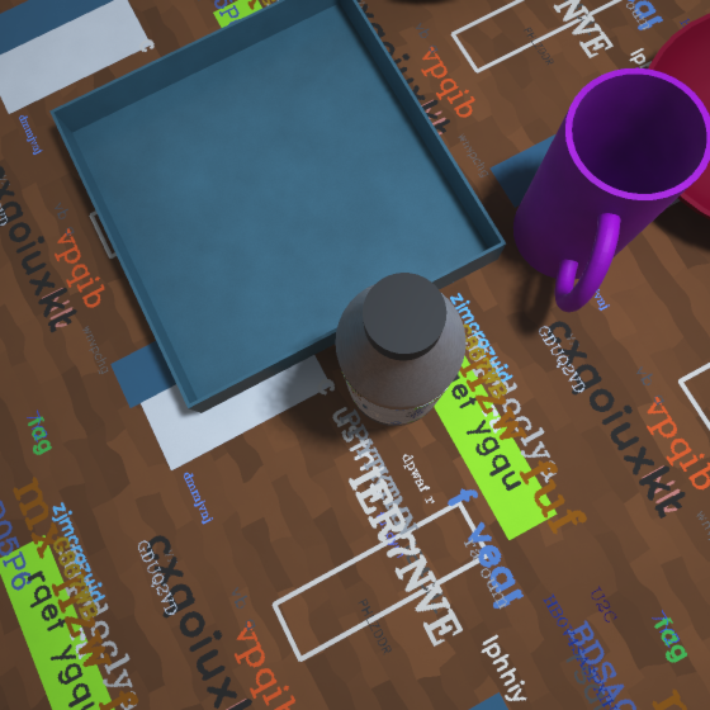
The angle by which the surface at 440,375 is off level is 64°.
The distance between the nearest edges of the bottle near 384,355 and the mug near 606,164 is 6cm.
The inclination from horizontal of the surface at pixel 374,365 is 64°.
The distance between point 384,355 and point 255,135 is 24cm.
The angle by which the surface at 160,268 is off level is 0°.
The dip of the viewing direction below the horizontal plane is 79°.
